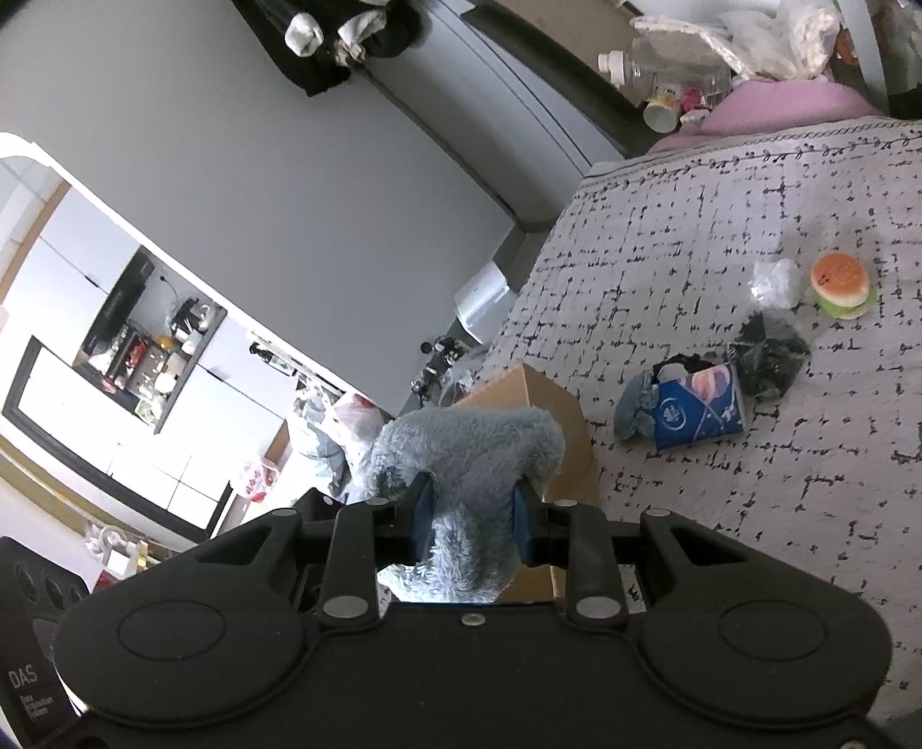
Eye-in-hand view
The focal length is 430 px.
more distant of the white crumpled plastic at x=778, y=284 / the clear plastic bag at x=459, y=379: The clear plastic bag.
